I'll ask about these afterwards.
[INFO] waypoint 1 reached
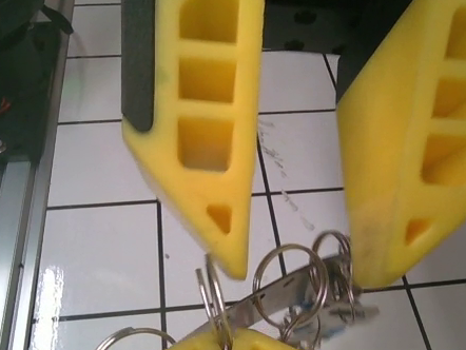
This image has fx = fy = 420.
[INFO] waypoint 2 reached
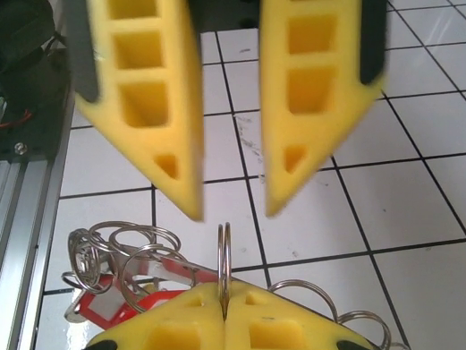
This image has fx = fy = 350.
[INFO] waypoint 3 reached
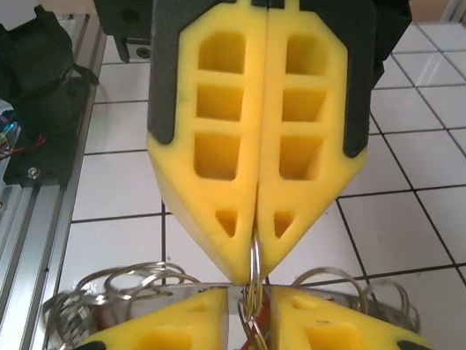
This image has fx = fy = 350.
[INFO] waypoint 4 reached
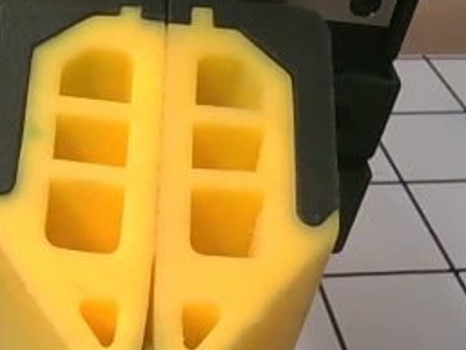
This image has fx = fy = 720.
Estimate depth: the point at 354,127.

15.8 cm

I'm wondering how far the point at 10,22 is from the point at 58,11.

0.8 cm

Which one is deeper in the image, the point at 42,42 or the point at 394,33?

the point at 394,33

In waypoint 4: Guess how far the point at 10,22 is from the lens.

10.7 cm

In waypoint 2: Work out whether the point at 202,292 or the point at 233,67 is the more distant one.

the point at 233,67

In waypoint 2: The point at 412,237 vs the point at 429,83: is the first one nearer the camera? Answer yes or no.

yes

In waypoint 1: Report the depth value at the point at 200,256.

34.2 cm

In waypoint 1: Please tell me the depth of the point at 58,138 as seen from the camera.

40.4 cm

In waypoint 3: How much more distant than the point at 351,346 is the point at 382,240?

30.1 cm

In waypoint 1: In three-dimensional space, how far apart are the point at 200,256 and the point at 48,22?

34.1 cm

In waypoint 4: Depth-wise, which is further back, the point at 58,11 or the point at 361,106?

the point at 361,106

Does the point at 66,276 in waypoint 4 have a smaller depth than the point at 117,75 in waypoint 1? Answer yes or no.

yes

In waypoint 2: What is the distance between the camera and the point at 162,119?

9.1 cm

